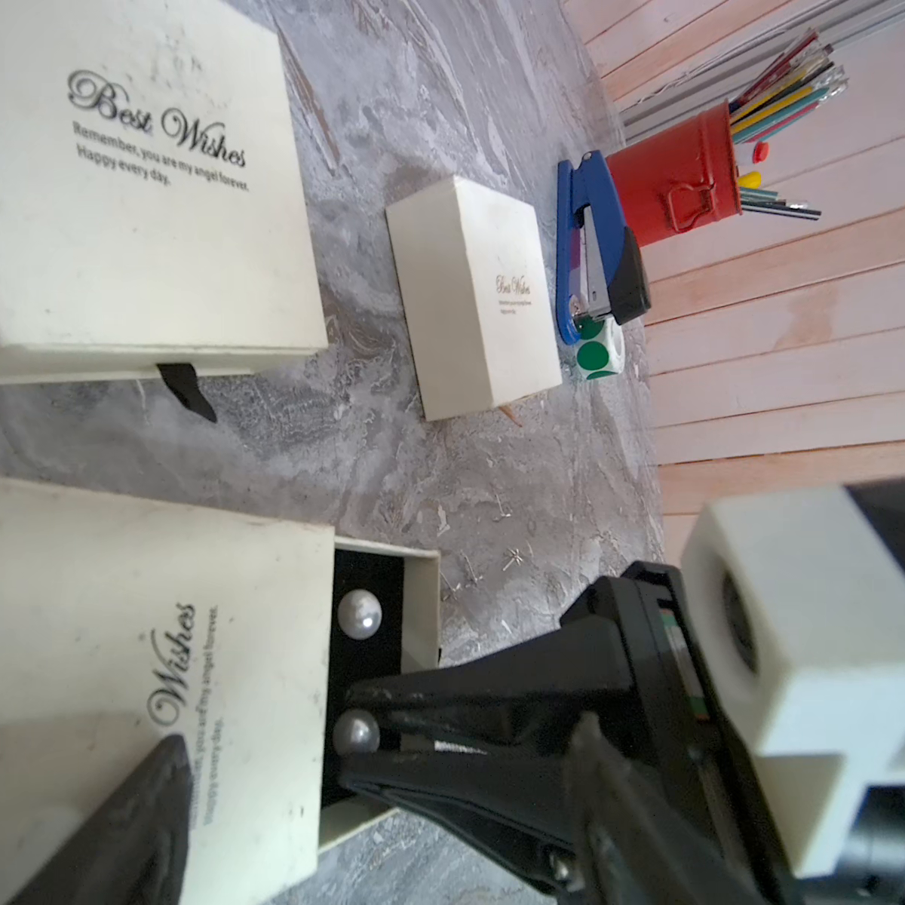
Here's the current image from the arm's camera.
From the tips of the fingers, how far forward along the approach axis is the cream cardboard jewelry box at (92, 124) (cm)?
4.9

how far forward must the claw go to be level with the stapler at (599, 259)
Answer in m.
0.346

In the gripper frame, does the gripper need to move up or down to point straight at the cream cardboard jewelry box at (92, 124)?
up

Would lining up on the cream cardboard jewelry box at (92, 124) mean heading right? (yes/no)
No

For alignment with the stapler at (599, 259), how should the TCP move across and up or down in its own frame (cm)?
right by 16.9, up by 4.4

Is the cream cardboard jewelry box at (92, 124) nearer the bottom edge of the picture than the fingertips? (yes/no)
No

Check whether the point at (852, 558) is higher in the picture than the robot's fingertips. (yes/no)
Yes

